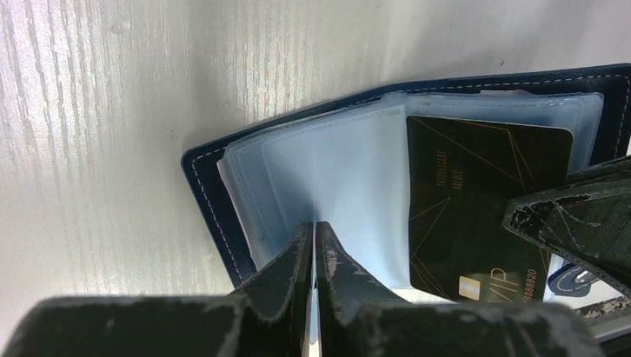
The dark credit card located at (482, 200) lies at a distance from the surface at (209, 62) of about 4.1in.
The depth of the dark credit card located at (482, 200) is 5.3in.
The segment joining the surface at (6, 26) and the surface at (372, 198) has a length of 4.9in.
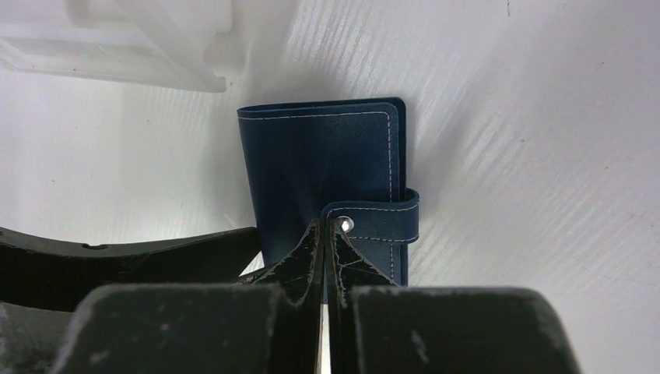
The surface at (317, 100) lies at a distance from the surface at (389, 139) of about 1.6in.
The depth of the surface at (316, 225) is 5.3in.
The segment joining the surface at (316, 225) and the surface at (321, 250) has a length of 1.1in.
